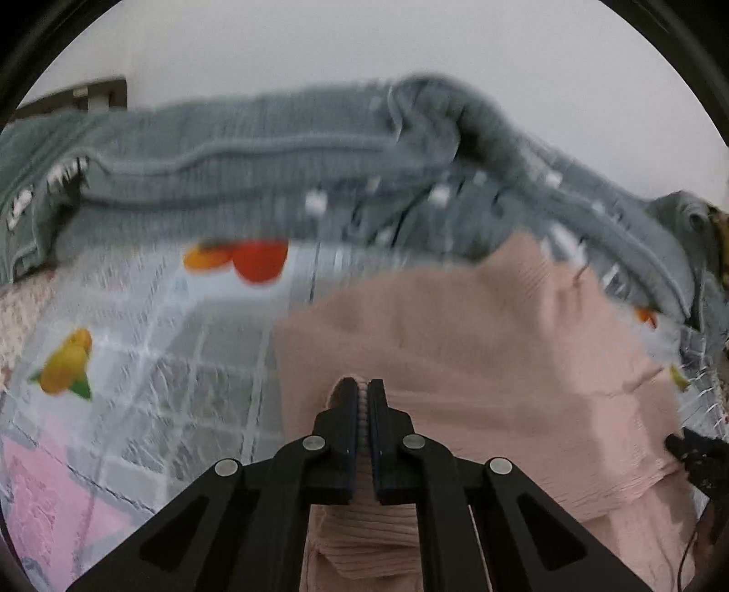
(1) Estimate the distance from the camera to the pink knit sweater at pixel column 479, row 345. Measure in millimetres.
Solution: 172 mm
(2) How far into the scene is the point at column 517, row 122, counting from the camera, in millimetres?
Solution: 441 mm
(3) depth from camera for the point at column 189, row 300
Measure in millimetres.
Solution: 168 mm
